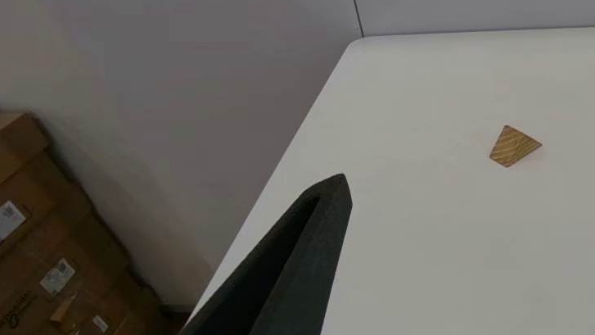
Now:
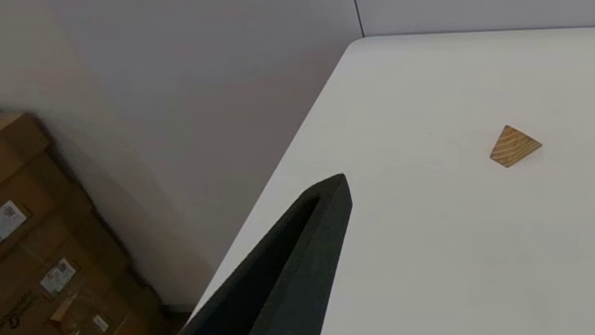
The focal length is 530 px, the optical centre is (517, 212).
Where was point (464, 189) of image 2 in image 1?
[464, 189]
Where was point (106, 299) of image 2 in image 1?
[106, 299]
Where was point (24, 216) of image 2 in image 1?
[23, 217]
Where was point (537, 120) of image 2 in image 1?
[536, 121]
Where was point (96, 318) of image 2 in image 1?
[95, 318]
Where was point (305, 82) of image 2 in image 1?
[304, 82]
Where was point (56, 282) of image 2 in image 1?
[55, 282]
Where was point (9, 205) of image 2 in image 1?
[8, 205]
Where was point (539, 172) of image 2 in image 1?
[539, 172]
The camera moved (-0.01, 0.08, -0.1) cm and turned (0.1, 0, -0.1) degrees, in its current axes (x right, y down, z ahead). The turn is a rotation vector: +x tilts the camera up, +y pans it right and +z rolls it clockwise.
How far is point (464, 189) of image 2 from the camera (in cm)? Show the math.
Same point in image 1: (464, 189)
Lens distortion: small
With the camera's turn undone = (464, 189) rotated by (-0.1, 0, 0.1) degrees = (464, 190)
Shift in y = 190 - 189 = 1 px, too small to triangulate
Estimated depth ≈ 45.9 cm
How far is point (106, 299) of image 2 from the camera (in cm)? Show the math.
Same point in image 1: (106, 299)
Lens distortion: too large to triangulate
Estimated depth ≈ 101.8 cm
